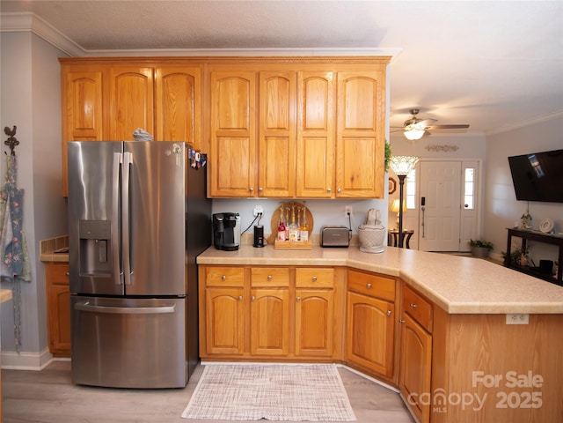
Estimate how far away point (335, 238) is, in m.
2.785
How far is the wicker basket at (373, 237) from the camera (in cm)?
259.6
